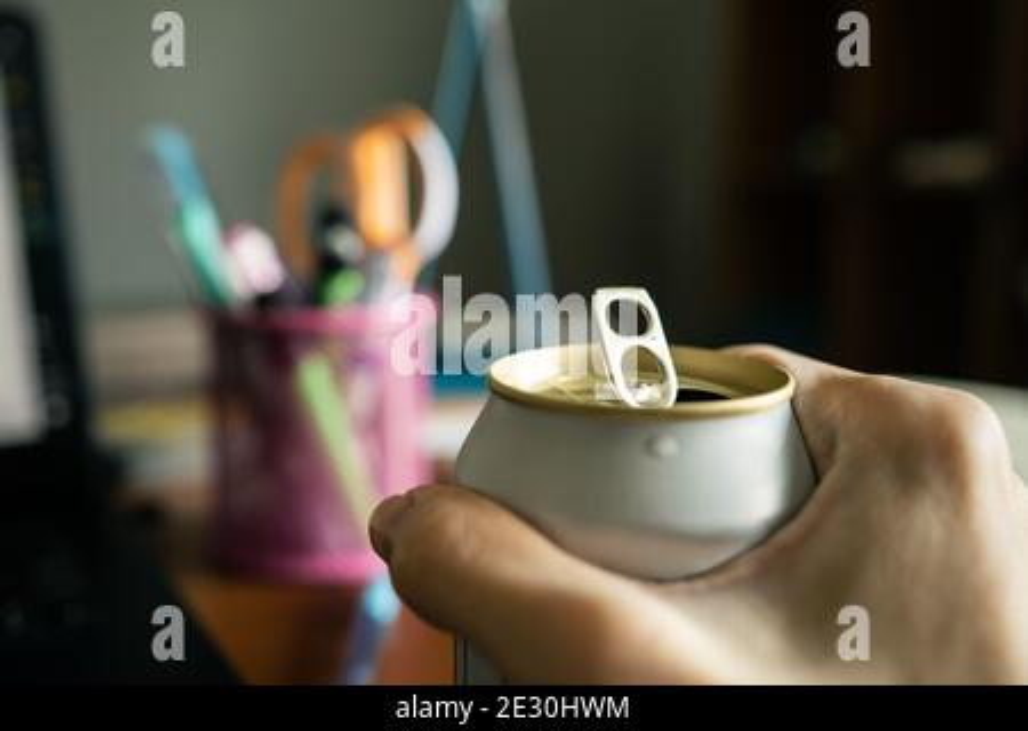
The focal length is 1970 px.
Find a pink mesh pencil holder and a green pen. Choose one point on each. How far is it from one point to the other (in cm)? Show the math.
Pink mesh pencil holder: pixel (311, 435), depth ≈ 62.3 cm
Green pen: pixel (334, 432), depth ≈ 62.2 cm
Gap in the image plane ≈ 0.7 cm
Depth gap = 62.3 - 62.2 = 0.1 cm
Straight-line distance = √(gap in the image plane² + depth gap²) = √(0.7² + 0.1²) = 0.7 cm
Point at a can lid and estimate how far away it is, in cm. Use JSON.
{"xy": [597, 396], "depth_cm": 40.7}
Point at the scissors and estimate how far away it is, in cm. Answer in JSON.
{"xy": [375, 193], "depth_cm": 65.1}
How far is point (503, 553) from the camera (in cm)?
37.8
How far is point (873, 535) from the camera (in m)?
0.391
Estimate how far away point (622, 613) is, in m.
0.370
